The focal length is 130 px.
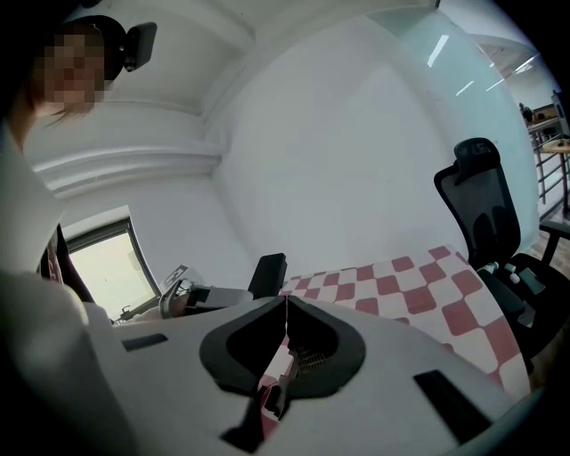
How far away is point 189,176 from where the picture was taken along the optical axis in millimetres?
1365

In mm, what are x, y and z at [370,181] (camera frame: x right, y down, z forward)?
(602, -331, 840)

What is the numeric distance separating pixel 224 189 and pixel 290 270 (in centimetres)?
123.2

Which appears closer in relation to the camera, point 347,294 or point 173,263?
point 347,294

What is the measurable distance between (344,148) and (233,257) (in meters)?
1.55

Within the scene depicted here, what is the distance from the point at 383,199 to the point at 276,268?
100.2 centimetres

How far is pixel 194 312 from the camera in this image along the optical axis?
0.14m

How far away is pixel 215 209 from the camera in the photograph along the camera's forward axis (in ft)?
5.04

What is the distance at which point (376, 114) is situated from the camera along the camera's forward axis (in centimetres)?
66.2

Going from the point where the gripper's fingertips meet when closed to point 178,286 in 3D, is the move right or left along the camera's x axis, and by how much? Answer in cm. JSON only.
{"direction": "left", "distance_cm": 15.7}

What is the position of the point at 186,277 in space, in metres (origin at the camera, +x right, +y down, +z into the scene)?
(-0.161, 0.080, 0.182)

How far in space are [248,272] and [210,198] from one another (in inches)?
40.94

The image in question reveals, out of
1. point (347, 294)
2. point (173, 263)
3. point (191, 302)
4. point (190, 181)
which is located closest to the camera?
point (191, 302)

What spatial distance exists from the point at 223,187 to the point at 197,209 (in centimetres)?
41.3

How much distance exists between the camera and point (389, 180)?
2.549ft

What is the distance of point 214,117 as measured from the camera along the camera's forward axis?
4.276 feet

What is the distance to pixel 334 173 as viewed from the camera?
3.085 feet

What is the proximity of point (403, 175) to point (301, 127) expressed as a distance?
0.84 meters

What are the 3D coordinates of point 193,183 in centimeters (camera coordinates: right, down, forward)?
(-110.9, -53.8, 139.3)

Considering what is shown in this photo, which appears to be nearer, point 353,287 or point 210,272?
point 353,287

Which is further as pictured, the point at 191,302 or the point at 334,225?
the point at 334,225

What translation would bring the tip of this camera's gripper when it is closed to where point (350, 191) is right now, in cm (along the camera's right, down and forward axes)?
(48.4, -32.6, 82.2)

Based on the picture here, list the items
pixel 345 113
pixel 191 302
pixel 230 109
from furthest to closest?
pixel 230 109 → pixel 345 113 → pixel 191 302

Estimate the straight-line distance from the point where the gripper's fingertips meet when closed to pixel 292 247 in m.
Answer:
1.23

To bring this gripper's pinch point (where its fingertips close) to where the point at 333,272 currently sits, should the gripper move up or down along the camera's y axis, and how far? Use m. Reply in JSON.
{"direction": "down", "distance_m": 0.147}

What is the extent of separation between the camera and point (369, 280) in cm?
40.7

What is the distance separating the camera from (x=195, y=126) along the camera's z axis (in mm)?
1387
